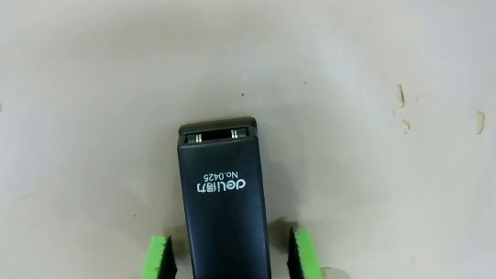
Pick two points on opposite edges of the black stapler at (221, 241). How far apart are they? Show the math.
Actual size ≈ 2.8 cm
Edges: (190, 245), (268, 237)
Apparent size = √((268 - 190)² + (245 - 237)²) = 78 px
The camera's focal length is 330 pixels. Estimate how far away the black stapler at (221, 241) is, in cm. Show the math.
Depth = focal length × actual size / apparent size = 330 × 2.8 / 78 = 11.8 cm
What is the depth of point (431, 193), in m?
0.15
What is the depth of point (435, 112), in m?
0.14
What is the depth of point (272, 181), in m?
0.15
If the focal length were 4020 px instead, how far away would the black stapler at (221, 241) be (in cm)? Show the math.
Depth = focal length × actual size / apparent size = 4020 × 2.8 / 78 = 144.3 cm
